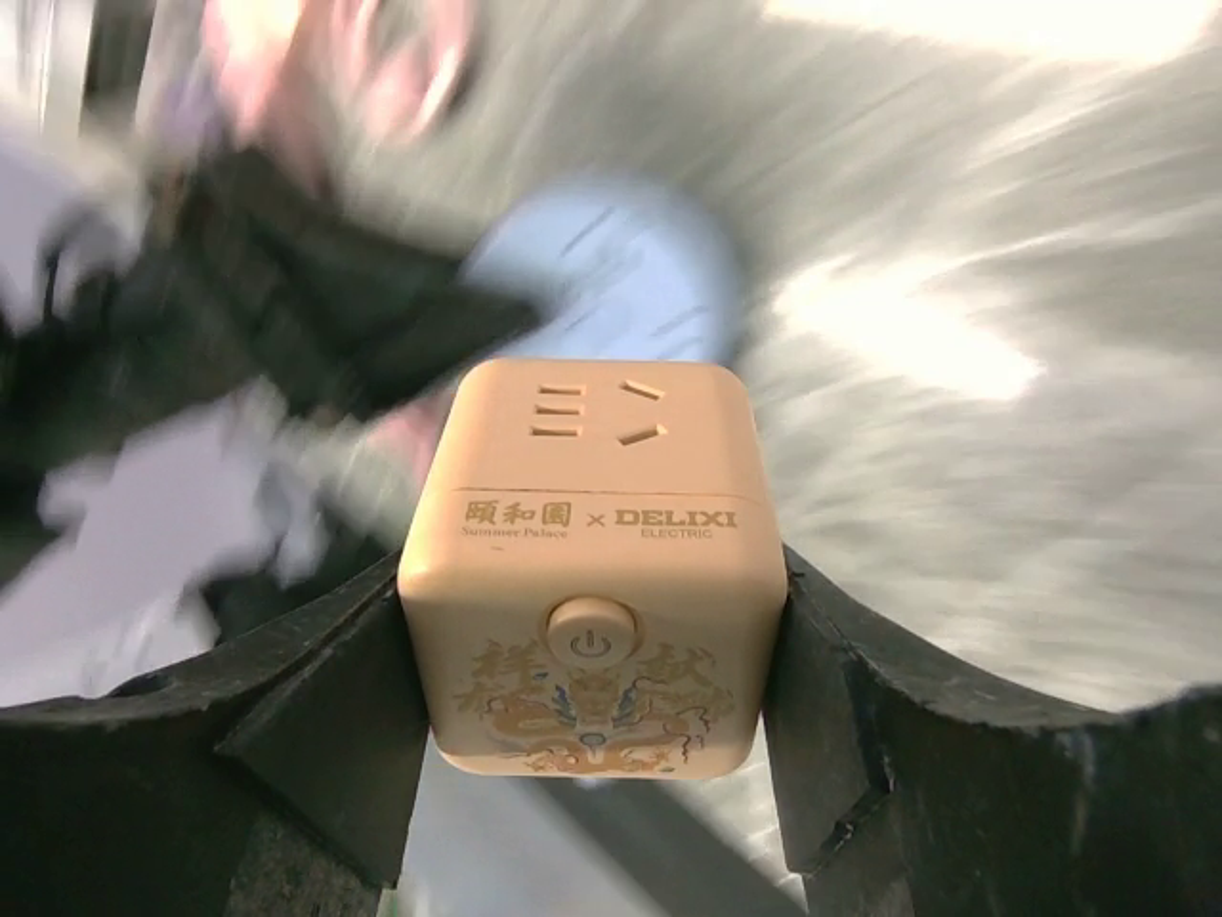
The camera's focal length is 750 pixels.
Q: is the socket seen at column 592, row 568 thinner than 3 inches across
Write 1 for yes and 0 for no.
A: 1
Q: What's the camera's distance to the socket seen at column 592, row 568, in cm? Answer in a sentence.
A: The distance between the lens and the socket seen at column 592, row 568 is 10.3 centimeters.
